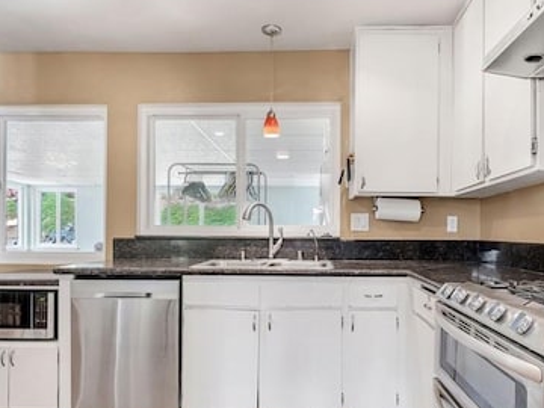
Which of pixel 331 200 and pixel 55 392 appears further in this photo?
pixel 331 200

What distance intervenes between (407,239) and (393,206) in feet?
0.89

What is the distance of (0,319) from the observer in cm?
261

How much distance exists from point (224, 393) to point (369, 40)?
2276 mm

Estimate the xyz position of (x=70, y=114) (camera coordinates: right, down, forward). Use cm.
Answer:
(-146, -64, 333)

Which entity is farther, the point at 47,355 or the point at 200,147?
the point at 200,147

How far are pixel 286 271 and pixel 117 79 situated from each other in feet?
6.52

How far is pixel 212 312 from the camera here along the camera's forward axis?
2396 millimetres

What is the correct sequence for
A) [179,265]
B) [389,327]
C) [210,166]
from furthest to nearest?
1. [210,166]
2. [179,265]
3. [389,327]

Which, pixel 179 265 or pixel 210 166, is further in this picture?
pixel 210 166

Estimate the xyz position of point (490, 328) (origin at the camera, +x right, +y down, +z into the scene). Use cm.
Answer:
(60, 34, 109)

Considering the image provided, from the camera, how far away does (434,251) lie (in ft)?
9.39

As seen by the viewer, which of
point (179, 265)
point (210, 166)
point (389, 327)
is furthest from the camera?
point (210, 166)

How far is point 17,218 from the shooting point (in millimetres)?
3353

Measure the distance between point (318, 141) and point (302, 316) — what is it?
134cm

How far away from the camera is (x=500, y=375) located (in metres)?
1.01

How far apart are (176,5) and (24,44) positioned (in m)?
1.34

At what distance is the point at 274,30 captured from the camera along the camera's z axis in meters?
2.83

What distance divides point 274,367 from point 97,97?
91.5 inches

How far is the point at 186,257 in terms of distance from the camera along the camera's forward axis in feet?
10.1

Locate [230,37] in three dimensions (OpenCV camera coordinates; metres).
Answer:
(-0.26, -1.10, 2.96)

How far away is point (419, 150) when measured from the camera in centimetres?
261

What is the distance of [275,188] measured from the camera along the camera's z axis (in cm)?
311
